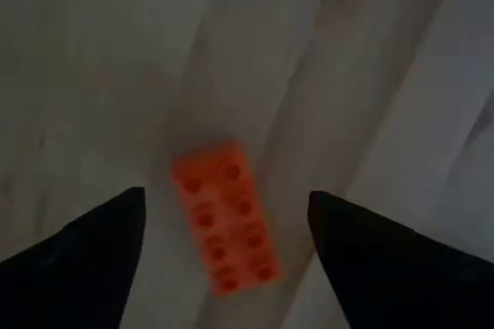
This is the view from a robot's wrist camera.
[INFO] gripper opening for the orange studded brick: 3.2 cm.
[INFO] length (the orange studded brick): 6.8 cm.
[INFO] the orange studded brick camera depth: 14.4 cm.
